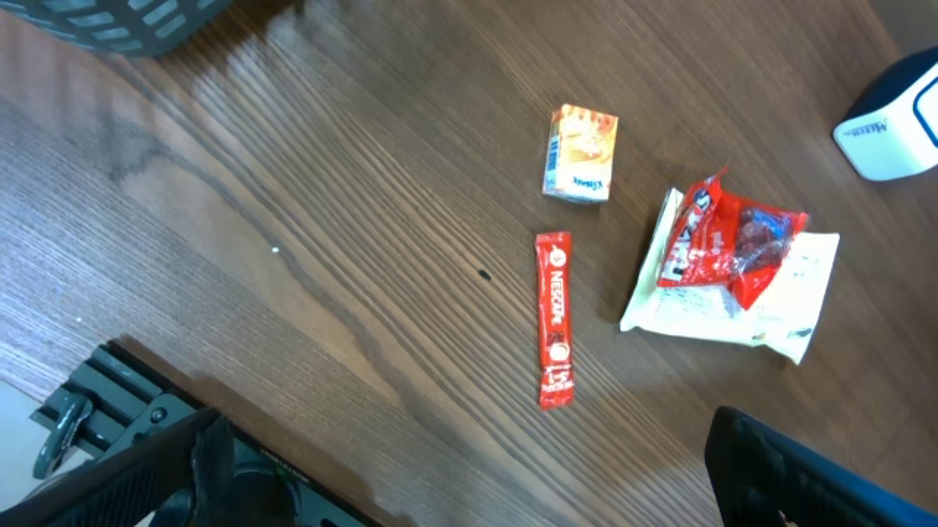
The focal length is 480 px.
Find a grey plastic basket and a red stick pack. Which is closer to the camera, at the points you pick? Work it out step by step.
Grey plastic basket: pixel (125, 27), depth ≈ 26.3 cm
Red stick pack: pixel (554, 243), depth ≈ 41.3 cm
Comparison: 26.3 < 41.3
Answer: grey plastic basket
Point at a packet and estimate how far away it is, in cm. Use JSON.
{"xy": [735, 233], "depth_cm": 39.4}
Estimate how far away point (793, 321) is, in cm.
44.5
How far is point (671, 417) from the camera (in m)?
0.470
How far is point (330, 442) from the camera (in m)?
0.376
